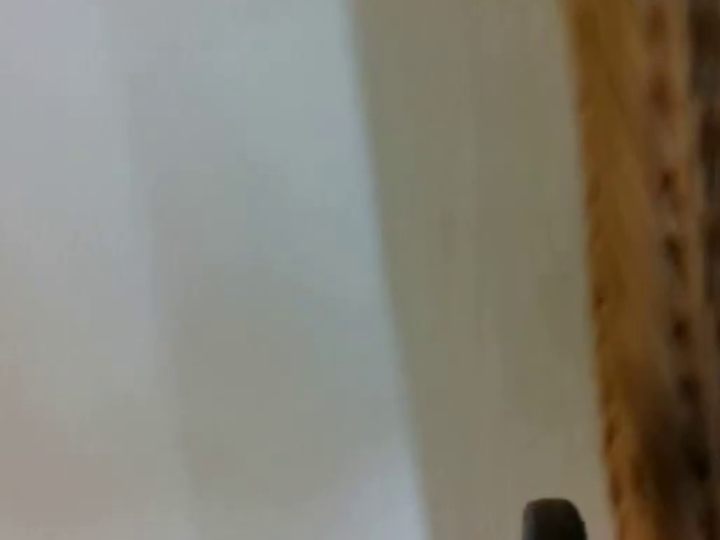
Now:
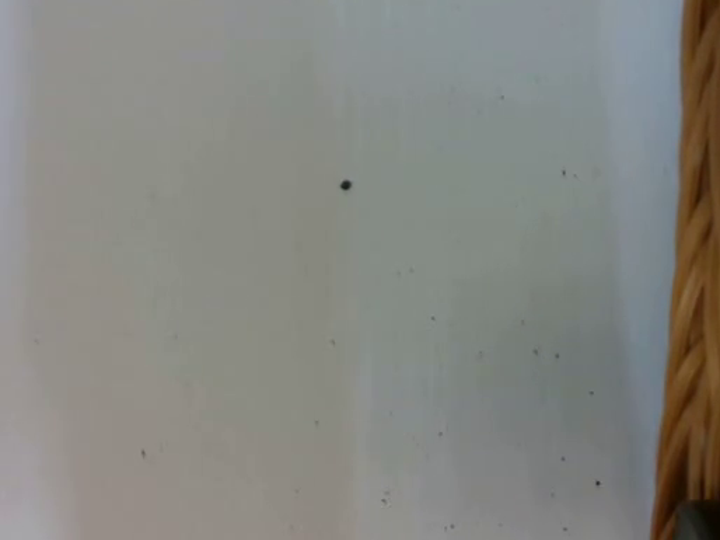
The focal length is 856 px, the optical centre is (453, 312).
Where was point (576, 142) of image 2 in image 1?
out of view
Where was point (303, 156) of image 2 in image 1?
out of view
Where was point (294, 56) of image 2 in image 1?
out of view
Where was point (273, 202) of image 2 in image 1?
out of view
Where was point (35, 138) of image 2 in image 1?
out of view
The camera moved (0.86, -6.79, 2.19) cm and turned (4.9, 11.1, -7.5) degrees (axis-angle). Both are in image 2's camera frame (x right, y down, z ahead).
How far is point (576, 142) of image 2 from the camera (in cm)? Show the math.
In image 1: out of view, so can't triangulate
Depth by eye ≈ 23.0 cm
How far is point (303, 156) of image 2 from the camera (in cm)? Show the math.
In image 1: out of view, so can't triangulate
Depth by eye ≈ 19.5 cm
